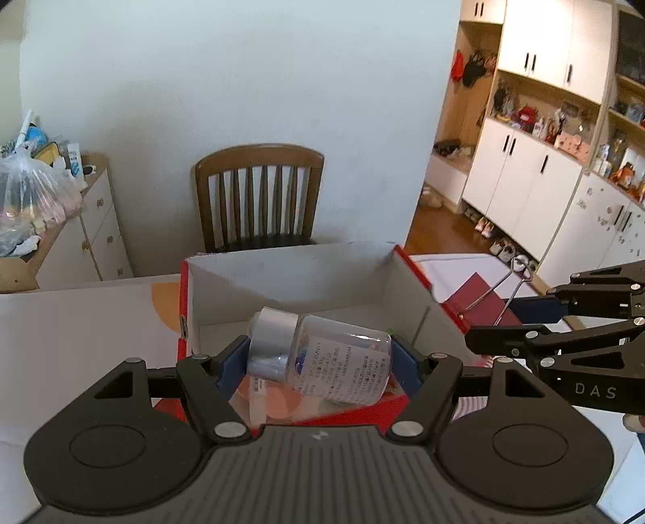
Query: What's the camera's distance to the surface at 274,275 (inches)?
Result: about 14.6 in
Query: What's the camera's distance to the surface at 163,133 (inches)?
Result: about 31.9 in
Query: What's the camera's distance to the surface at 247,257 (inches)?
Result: about 13.6 in
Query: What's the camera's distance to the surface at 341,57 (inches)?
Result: about 32.8 in
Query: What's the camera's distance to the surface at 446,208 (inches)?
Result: about 105.6 in
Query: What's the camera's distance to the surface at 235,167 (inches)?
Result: about 36.7 in
